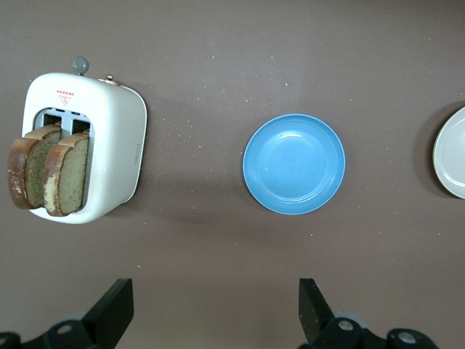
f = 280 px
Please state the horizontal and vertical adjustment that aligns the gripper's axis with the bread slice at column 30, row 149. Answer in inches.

left by 9.6 / up by 3.2

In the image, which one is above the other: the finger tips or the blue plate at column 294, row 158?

the blue plate at column 294, row 158

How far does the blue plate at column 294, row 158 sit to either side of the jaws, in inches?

right by 5.1

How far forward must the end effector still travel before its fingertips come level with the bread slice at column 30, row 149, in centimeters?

18.7

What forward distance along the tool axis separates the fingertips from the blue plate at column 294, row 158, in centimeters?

40.6

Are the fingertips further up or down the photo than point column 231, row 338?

up

